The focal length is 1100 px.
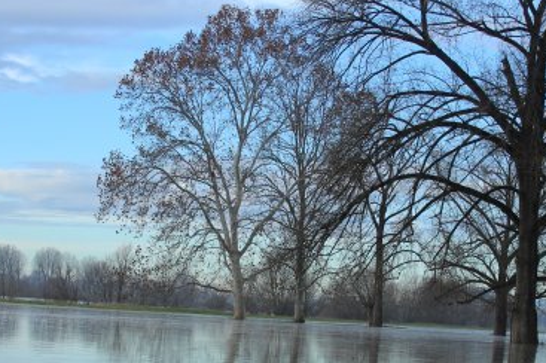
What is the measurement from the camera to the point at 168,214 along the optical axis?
51.8 meters

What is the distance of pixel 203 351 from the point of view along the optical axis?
80.0 feet

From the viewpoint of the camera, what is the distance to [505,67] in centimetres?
3171

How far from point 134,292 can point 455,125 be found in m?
44.3

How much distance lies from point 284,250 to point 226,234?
96.4 feet

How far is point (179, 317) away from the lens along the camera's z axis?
54.3 meters

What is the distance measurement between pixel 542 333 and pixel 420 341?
2625 centimetres

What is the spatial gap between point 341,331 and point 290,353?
21.9m

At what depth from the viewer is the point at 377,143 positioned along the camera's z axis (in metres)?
26.4

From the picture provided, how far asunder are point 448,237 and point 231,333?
10.2 metres

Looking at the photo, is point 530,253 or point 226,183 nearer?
point 530,253

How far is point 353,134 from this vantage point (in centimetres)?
2567

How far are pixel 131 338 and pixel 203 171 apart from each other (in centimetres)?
2410

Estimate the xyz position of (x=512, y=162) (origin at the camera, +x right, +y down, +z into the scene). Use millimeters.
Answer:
(6992, -534, 32307)

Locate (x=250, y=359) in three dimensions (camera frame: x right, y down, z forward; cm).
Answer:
(-47, 371, 2282)

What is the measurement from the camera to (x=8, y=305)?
183 ft

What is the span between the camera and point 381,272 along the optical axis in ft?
85.2

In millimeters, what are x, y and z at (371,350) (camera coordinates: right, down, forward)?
(2659, 4567, 29581)

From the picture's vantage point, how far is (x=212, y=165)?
52091mm

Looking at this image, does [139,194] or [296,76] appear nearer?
[296,76]

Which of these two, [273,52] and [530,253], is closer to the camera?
[530,253]
